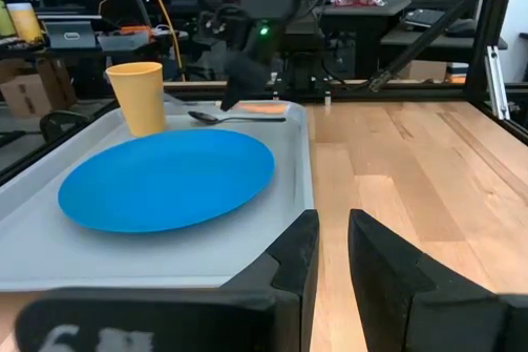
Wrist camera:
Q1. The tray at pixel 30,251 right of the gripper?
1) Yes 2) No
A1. 2

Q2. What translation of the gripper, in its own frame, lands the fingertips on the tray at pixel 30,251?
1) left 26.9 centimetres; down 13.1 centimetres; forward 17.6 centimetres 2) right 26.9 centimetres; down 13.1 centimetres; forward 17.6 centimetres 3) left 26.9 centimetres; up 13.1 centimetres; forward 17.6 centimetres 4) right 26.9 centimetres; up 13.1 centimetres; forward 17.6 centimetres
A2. 1

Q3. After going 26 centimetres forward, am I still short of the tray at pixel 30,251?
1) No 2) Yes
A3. 1

